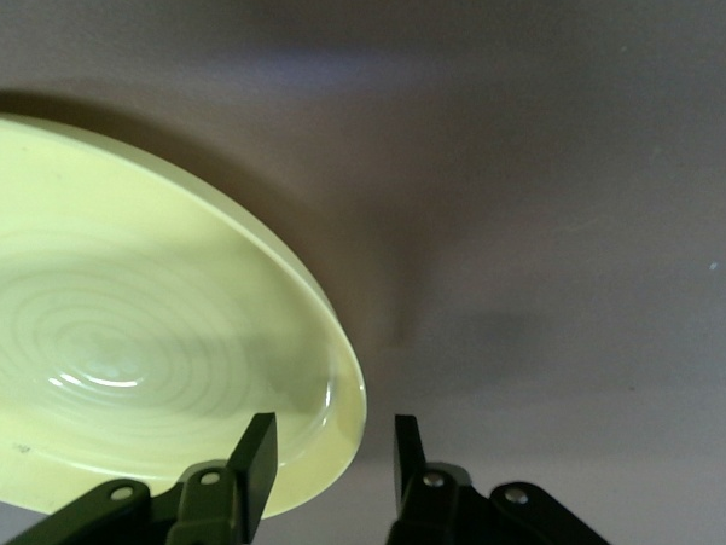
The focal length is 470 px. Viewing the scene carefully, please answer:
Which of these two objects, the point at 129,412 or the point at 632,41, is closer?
the point at 632,41

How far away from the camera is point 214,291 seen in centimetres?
14.0

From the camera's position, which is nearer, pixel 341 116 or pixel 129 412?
pixel 341 116

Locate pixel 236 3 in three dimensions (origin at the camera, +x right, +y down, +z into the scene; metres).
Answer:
(-0.026, -0.056, 0.097)

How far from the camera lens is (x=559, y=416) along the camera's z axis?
6.86 inches

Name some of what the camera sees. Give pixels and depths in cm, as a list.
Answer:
- yellow plate (137,354): 16.0 cm

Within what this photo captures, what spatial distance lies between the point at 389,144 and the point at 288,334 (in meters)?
0.07

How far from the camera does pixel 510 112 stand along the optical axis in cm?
10.7

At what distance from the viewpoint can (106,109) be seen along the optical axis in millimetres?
112

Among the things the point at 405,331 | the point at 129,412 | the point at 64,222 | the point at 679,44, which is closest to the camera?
the point at 679,44

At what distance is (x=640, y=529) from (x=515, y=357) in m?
0.15

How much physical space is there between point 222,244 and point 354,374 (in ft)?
0.19

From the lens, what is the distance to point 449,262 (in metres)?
0.13

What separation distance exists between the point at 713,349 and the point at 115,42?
191 millimetres

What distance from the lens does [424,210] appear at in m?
0.12

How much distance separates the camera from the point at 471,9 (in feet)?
0.31

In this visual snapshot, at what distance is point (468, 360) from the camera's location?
15.8cm

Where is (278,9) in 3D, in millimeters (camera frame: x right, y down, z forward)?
(-18, -55, 97)
